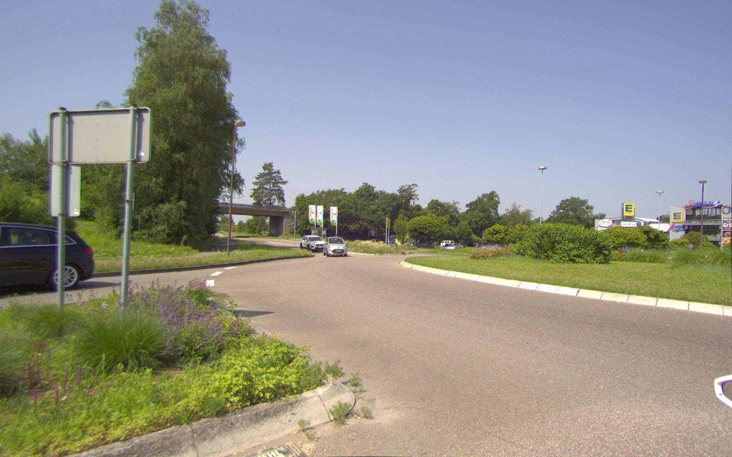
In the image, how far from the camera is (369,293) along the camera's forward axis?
846 cm

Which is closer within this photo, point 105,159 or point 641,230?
point 105,159

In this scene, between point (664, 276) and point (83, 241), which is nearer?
point (83, 241)

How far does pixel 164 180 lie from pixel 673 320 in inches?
1239

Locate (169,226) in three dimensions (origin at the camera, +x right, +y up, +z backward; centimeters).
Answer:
(-1518, 40, -2850)

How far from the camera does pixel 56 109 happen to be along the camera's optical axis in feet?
18.0

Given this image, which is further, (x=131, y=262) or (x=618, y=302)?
(x=131, y=262)

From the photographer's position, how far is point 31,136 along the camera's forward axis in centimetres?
5553

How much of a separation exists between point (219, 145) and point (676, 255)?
30.4 m

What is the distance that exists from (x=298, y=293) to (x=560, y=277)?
6998mm

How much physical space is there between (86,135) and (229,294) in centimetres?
407

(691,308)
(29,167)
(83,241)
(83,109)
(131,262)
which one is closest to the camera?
(83,109)

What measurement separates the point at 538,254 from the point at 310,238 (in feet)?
83.2

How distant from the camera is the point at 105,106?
535cm

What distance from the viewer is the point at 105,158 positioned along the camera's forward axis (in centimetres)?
553

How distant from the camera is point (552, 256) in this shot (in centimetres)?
1652

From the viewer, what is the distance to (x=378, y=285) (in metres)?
9.62

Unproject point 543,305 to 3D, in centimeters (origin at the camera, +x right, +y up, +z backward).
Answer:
(339, -140, -729)

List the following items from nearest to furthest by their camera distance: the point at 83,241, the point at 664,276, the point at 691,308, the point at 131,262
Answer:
the point at 691,308, the point at 83,241, the point at 664,276, the point at 131,262

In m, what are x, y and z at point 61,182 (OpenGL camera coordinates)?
(-4.55, 0.69, -5.56)

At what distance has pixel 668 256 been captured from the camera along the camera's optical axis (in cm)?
1424

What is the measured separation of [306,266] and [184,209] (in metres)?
20.3

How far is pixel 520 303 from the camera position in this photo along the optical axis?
7.46m
